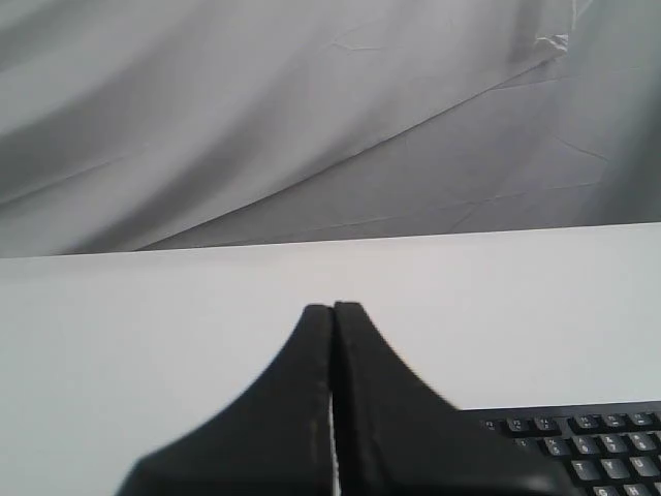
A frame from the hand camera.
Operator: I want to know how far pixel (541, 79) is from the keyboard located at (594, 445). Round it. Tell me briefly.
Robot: Just about 54 centimeters.
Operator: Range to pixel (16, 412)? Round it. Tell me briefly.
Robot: Around 33 centimeters.
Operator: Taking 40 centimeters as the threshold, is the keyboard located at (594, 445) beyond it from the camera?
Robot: Nope
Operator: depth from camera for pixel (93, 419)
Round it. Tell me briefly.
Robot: Roughly 32 centimeters.
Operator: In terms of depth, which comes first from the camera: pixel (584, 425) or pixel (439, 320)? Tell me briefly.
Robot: Pixel (584, 425) is nearer the lens.
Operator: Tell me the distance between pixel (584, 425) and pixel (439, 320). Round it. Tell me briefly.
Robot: They're about 12 centimeters apart.
